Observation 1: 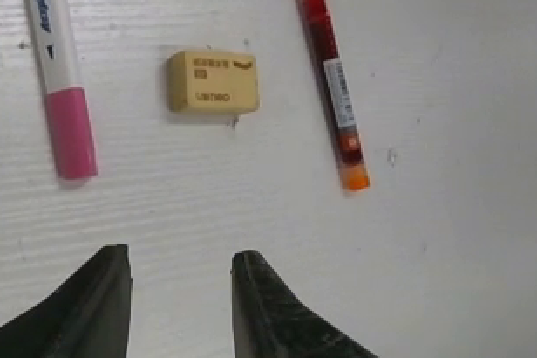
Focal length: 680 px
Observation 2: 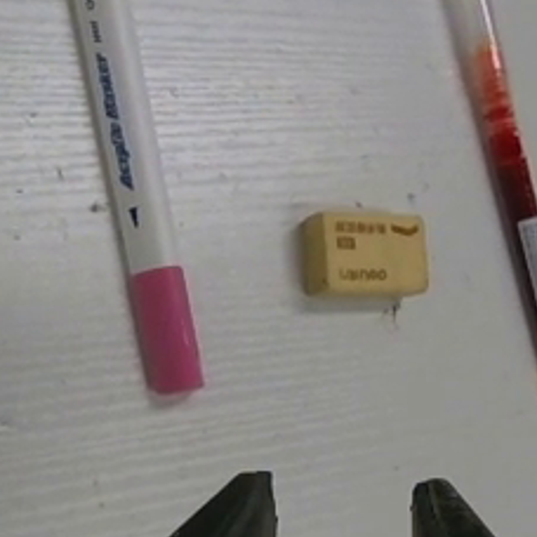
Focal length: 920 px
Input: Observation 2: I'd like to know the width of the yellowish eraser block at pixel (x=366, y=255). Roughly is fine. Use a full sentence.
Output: Edge to edge, the yellowish eraser block at pixel (x=366, y=255) spans 1 in.
